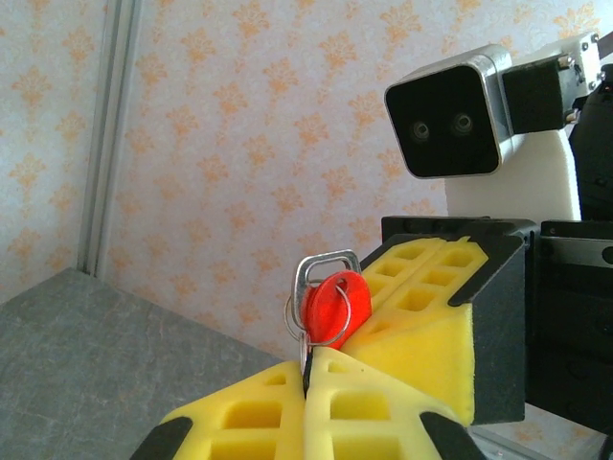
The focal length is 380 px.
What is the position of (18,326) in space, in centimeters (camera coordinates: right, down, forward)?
(-43.6, 14.7, 57.4)

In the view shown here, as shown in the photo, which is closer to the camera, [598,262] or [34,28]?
[598,262]

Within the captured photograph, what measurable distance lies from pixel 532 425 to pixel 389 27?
72.6 cm

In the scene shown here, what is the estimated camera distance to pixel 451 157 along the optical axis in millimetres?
147

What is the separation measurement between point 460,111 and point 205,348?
0.627m

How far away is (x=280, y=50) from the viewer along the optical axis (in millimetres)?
571

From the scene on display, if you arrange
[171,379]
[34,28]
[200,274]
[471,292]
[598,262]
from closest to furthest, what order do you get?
[471,292] → [598,262] → [34,28] → [171,379] → [200,274]

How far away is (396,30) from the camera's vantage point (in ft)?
1.737

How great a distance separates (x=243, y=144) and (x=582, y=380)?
22.66 inches

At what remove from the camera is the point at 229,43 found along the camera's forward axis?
1.912 ft

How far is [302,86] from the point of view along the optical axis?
583 millimetres

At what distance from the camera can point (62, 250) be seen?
693mm

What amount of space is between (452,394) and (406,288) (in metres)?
0.032

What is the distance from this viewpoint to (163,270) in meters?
0.750

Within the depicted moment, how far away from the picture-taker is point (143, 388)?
55.2 cm

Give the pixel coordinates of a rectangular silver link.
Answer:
(326,259)

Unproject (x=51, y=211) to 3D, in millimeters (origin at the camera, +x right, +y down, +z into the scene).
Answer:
(-422, -33, 629)

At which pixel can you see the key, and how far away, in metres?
(337, 305), 0.098 metres

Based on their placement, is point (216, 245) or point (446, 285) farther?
point (216, 245)
